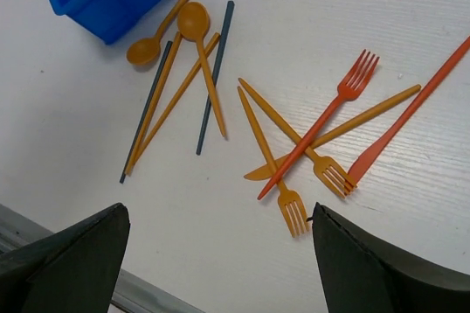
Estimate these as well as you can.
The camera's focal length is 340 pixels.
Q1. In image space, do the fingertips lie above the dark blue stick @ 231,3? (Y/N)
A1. N

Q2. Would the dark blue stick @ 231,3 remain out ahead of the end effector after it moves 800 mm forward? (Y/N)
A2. N

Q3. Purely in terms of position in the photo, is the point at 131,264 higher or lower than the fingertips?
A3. lower

